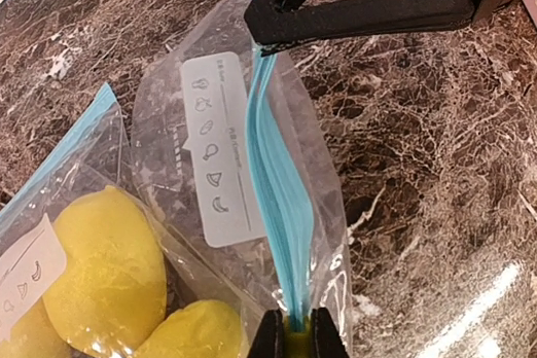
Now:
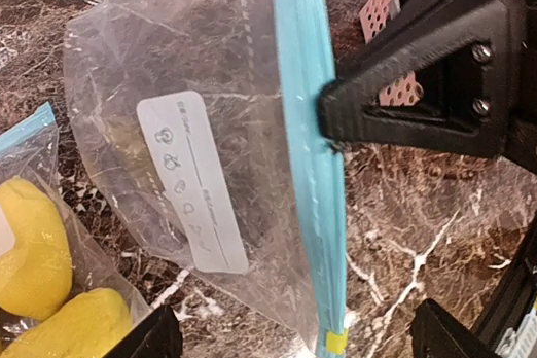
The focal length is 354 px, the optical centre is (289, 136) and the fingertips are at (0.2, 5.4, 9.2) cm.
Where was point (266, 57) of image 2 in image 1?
out of view
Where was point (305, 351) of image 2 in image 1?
[487, 344]
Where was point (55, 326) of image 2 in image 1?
out of view
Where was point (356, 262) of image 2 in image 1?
out of view
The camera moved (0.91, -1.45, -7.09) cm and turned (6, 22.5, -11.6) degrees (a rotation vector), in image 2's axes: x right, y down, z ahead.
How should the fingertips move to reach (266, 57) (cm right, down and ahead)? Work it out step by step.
In image 1: out of view, so can't triangulate
Depth ≈ 11.3 cm
Right of the camera = (x − centre x) × depth ÷ focal length = (266 − 289) × 11.3 ÷ 354 = -0.7 cm
Down from the camera = (y − centre y) × depth ÷ focal length = (57 − 136) × 11.3 ÷ 354 = -2.5 cm
Offset = (right, down, depth) − fingertips = (-0.7, -2.5, 11.3) − (0.2, 5.4, 9.2) = (-0.9, -7.9, 2.1) cm
Between the fingers? no
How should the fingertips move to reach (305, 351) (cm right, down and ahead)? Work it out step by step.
In image 1: (487, 344)
Lens distortion: too large to triangulate
Depth ≈ 24.5 cm
Right of the camera ≈ 1.2 cm
Down from the camera ≈ 17.1 cm
Offset = (right, down, depth) − fingertips = (1.2, 17.1, 24.5) − (0.2, 5.4, 9.2) = (1.0, 11.7, 15.3) cm
Between the fingers? no
